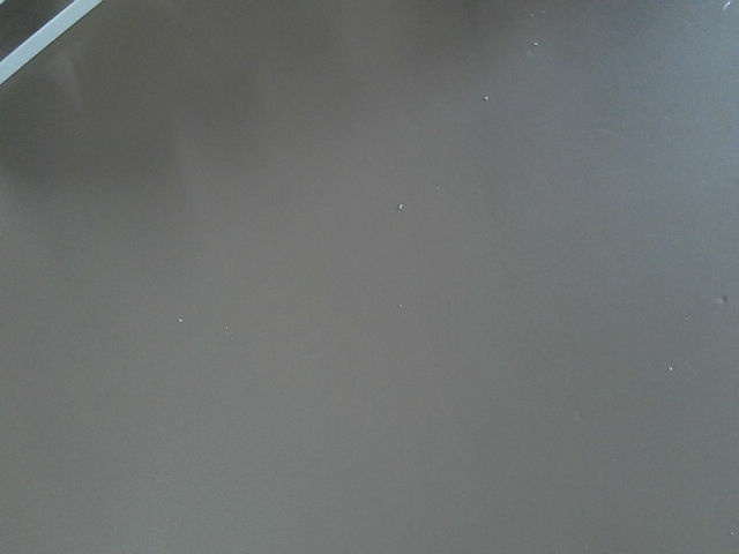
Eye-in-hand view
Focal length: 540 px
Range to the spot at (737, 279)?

Depth: 36.1 cm.

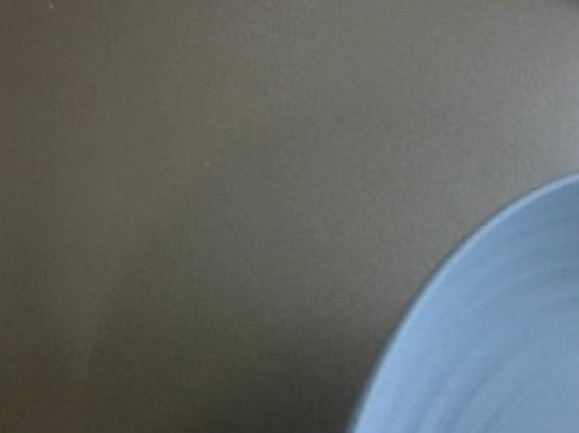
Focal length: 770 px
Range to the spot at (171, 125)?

Depth: 21.7 cm.

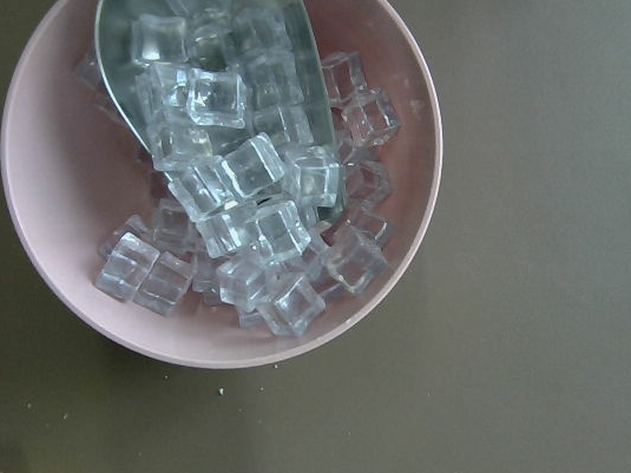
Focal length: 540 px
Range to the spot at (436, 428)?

Depth: 32.3 cm.

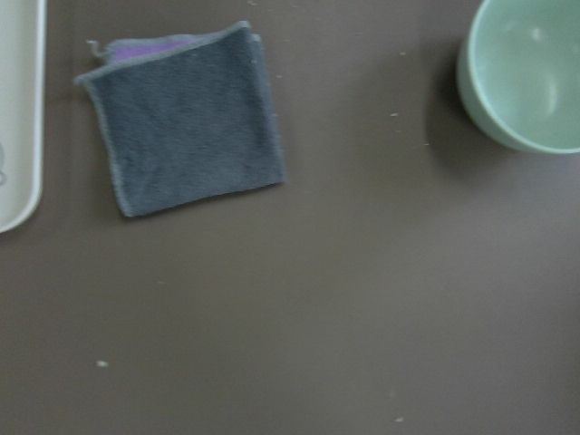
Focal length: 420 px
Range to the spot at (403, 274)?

Depth: 30.2 cm.

